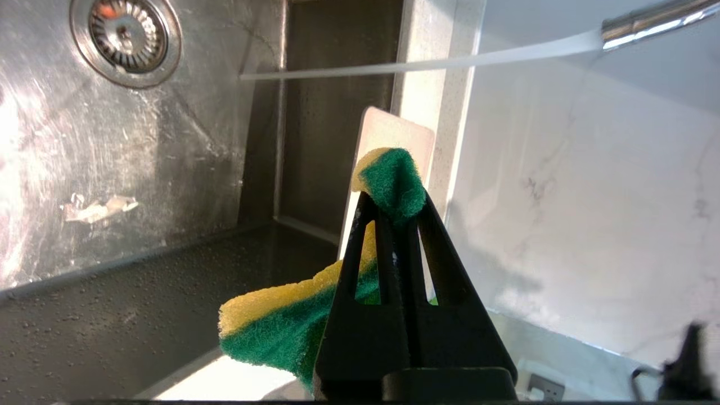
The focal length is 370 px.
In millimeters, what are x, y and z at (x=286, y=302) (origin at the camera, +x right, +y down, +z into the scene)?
(-26, 33, 128)

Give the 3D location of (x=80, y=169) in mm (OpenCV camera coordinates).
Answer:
(-304, -41, 396)

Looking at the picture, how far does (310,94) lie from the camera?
0.588 metres

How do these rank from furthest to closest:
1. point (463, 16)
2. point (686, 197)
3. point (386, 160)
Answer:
point (463, 16) → point (686, 197) → point (386, 160)

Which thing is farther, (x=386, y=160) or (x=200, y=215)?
(x=200, y=215)

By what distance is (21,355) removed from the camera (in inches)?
11.64

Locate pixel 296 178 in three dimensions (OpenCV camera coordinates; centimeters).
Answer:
(-11.0, -4.9, 63.1)

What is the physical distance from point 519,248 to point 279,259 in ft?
1.363

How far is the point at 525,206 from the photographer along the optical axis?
2.071ft

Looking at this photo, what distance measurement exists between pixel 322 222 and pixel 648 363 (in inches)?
22.41

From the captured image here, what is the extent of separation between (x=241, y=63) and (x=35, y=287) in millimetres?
376

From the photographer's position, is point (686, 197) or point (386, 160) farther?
point (686, 197)

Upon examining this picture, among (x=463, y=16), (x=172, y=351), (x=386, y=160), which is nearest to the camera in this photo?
(x=386, y=160)

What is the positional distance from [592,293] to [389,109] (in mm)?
447

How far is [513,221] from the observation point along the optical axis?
647mm

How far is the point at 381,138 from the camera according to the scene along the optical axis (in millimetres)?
493

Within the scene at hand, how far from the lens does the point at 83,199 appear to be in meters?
0.403

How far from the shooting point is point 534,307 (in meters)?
0.659

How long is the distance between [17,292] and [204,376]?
21.1 cm

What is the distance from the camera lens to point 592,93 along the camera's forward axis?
553 mm

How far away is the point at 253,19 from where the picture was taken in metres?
0.545

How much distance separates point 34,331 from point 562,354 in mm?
688

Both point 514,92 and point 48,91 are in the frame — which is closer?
point 48,91
